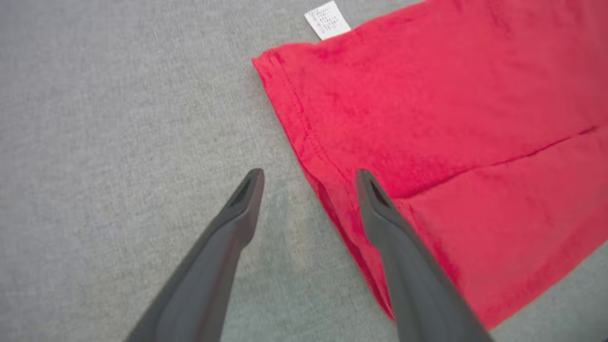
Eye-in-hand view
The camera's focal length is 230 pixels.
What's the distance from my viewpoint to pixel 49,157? 150 millimeters
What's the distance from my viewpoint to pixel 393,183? 153 millimeters
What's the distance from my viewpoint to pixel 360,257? 143 millimeters
